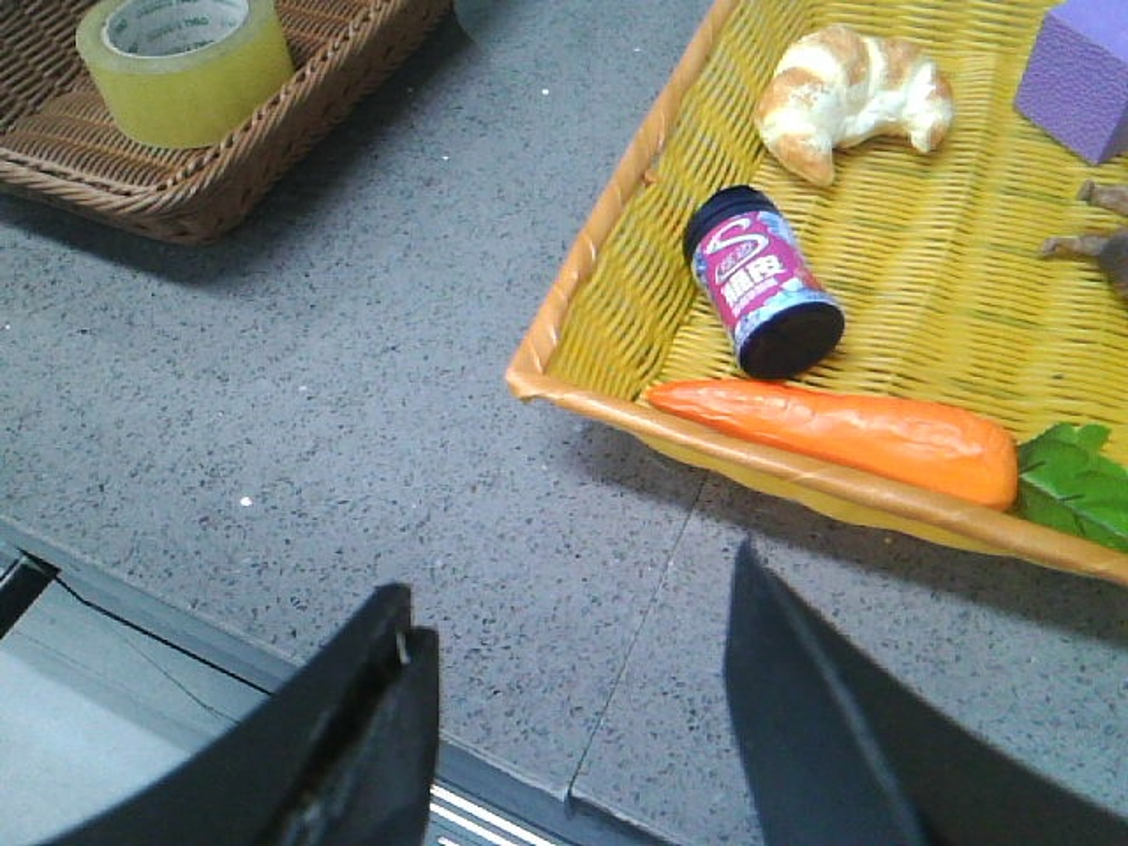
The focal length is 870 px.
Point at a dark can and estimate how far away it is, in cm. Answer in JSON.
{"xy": [781, 318], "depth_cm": 35.2}
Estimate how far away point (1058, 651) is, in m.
0.317
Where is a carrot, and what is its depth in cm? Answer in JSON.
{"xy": [942, 448], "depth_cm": 31.8}
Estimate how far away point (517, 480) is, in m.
0.373
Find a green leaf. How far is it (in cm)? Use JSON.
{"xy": [1070, 485], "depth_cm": 30.8}
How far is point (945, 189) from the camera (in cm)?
45.7
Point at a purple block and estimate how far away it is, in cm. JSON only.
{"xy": [1076, 80], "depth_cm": 43.9}
